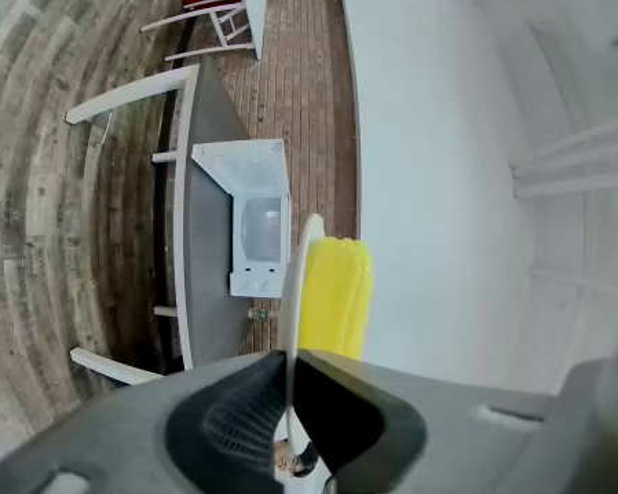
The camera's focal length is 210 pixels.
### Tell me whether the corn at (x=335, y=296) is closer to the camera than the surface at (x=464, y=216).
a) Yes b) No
a

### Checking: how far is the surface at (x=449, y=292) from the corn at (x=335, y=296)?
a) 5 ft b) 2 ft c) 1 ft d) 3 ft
a

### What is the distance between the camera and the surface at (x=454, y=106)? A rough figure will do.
4 ft.

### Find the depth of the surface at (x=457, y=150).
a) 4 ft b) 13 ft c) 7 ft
a

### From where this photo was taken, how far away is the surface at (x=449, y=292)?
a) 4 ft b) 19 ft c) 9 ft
a

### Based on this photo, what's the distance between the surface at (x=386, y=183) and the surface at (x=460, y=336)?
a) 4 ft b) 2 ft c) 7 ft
a

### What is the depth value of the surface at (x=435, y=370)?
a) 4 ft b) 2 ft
a

